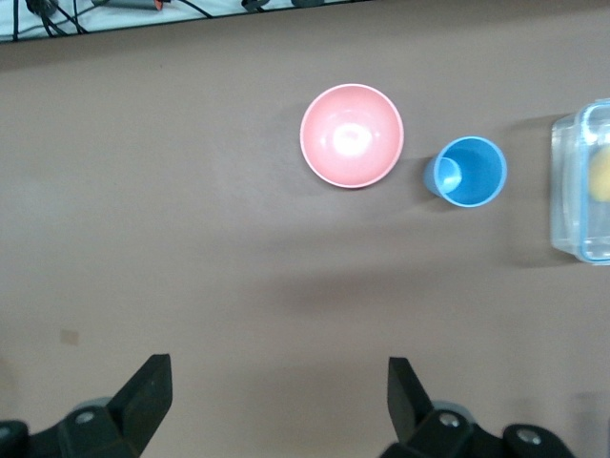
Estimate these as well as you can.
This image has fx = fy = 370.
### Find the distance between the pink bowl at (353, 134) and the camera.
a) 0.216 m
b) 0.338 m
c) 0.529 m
c

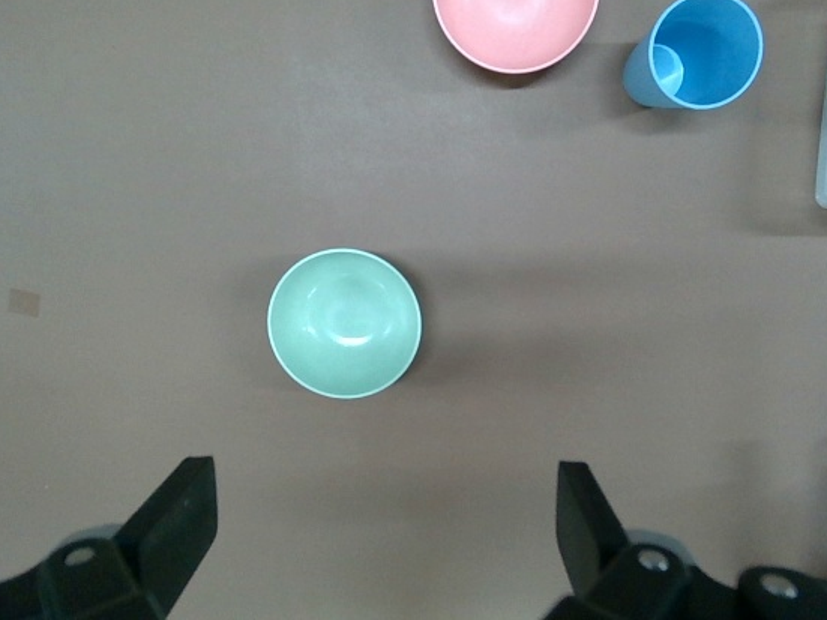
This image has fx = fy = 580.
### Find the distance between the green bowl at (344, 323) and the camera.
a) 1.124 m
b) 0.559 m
b

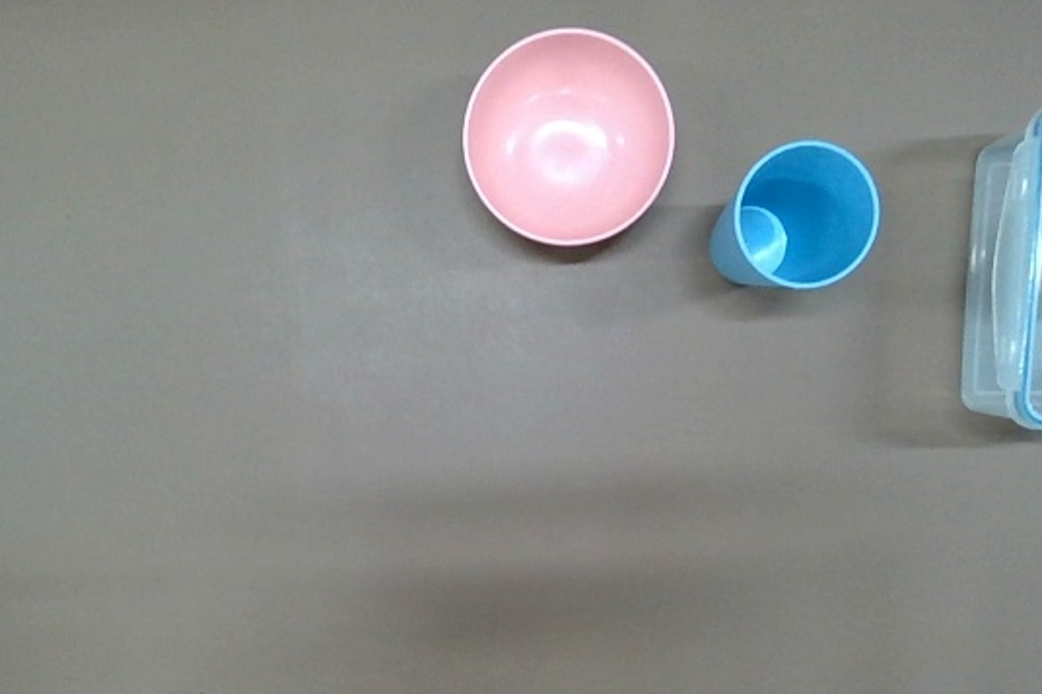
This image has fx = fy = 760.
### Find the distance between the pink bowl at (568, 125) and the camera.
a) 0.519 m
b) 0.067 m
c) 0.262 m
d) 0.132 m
a

